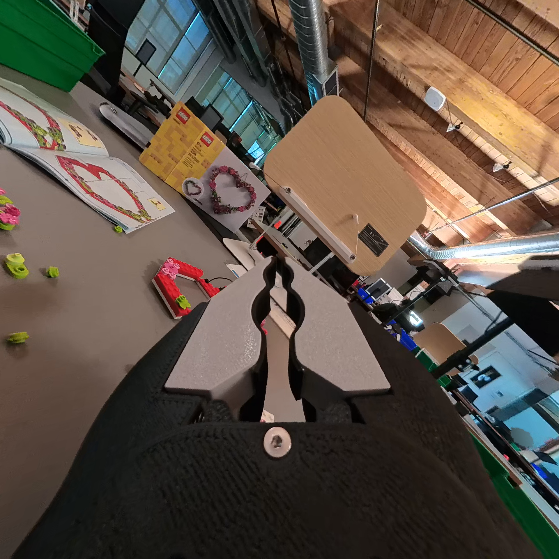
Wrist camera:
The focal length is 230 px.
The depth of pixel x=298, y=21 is 3.01 m.
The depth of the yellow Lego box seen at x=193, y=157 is 0.48 m.
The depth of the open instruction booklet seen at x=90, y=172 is 0.29 m.
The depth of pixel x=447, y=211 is 4.92 m.
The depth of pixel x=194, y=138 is 0.47 m.
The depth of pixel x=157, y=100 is 2.51 m.
